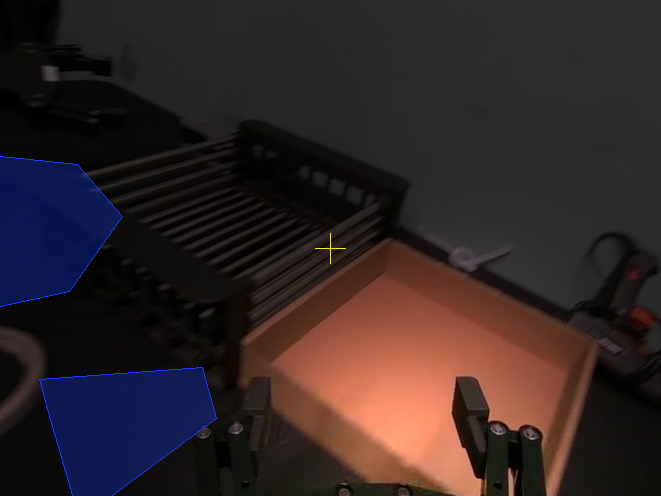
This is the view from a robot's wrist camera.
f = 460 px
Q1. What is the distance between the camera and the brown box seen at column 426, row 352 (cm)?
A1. 37.1 cm

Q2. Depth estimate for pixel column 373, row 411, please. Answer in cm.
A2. 31.4 cm

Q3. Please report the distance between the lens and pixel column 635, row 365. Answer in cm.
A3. 34.7 cm

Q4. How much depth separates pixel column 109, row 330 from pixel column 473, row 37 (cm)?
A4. 8.8 cm

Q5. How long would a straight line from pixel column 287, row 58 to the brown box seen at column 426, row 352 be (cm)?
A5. 42.2 cm

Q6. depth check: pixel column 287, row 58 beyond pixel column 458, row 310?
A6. yes

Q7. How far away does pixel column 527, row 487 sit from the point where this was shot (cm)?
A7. 13.5 cm

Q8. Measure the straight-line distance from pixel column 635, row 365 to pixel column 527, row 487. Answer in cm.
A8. 27.9 cm

